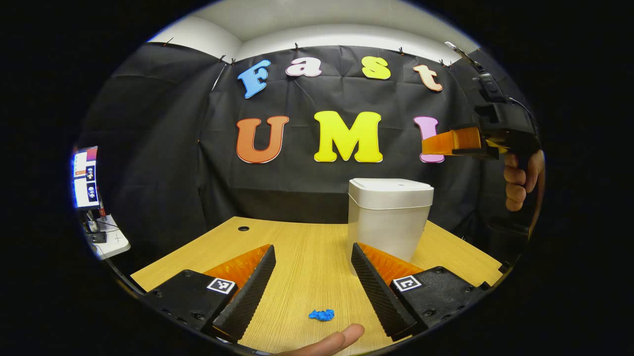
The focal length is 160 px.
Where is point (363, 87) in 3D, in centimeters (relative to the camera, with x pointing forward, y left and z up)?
(73.7, -26.3, 58.7)

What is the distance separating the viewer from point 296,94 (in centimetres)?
74.2

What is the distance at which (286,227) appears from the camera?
0.67 metres

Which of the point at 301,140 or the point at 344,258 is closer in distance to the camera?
the point at 344,258

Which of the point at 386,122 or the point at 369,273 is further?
the point at 386,122

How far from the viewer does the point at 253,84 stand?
28.59 inches

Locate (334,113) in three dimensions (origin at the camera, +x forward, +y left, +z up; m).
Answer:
(0.745, -0.090, 0.373)

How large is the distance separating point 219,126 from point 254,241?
70.4 cm

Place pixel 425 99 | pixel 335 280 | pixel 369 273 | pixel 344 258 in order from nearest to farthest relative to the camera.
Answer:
pixel 369 273
pixel 335 280
pixel 344 258
pixel 425 99

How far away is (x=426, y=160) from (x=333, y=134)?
53.8 centimetres

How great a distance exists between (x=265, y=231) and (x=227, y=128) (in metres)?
0.64

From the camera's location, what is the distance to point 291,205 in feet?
2.47

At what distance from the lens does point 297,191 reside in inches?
29.52

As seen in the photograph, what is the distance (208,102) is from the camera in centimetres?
69.5

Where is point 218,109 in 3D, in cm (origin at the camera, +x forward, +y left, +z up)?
(71.1, 57.2, 45.8)

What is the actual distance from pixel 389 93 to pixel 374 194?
0.81 meters

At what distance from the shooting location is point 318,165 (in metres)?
0.75

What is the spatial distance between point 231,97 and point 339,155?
74.1 cm

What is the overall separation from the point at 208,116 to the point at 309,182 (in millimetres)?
743

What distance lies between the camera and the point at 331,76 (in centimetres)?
73.6

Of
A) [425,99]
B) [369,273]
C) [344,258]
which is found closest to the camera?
[369,273]

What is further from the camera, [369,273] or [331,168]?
[331,168]

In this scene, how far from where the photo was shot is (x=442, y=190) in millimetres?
686
